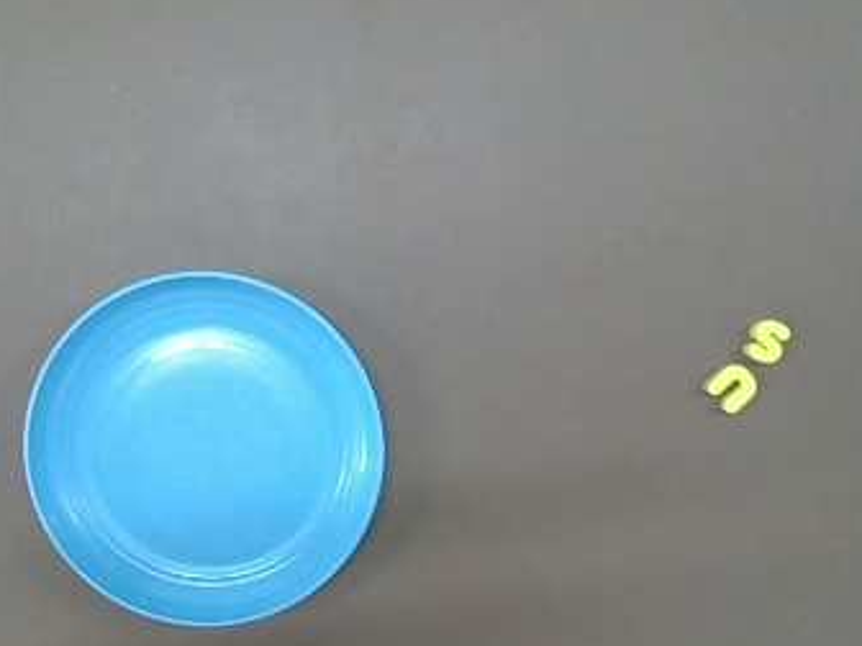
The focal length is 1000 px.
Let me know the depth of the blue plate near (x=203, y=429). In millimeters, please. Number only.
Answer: 561
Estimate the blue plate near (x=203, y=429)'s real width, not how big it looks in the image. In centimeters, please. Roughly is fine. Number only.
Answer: 20
